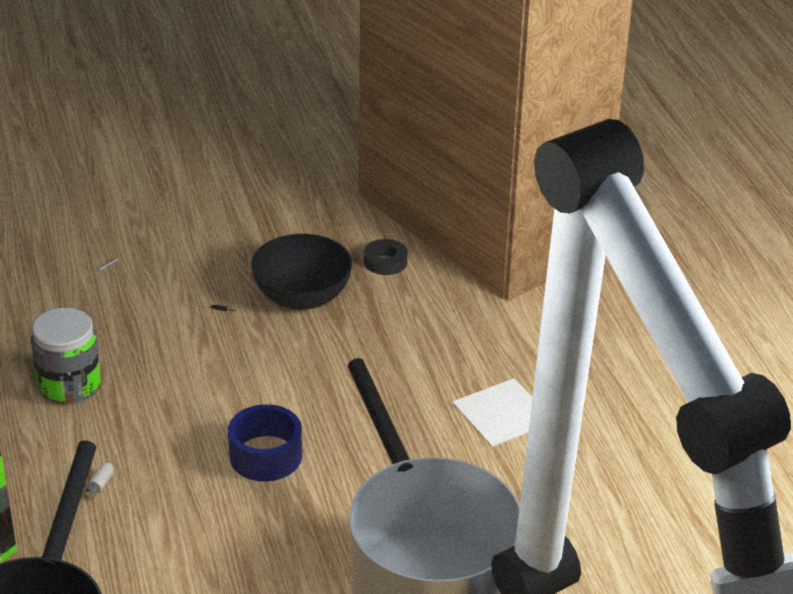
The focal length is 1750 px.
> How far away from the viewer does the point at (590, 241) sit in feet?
about 5.2 feet
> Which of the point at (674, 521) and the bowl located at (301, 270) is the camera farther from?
the bowl located at (301, 270)
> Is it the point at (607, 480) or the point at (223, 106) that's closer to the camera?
the point at (607, 480)
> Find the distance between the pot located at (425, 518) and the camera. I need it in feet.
about 7.0 feet
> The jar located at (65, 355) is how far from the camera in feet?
about 7.4 feet
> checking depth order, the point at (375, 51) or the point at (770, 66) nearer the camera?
the point at (375, 51)
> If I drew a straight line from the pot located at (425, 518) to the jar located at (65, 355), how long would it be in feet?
about 1.7 feet
